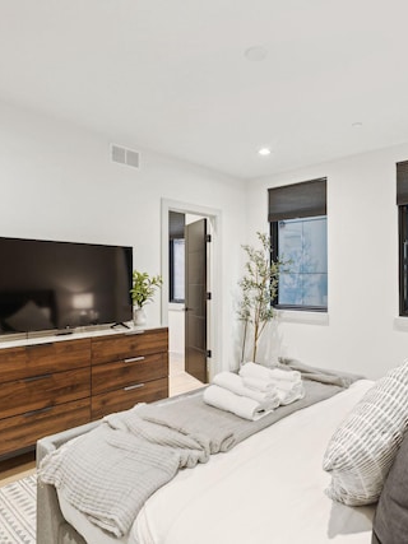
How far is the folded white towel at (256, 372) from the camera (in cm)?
220.9
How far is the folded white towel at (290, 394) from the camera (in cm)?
206.1
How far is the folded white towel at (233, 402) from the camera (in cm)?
189.6
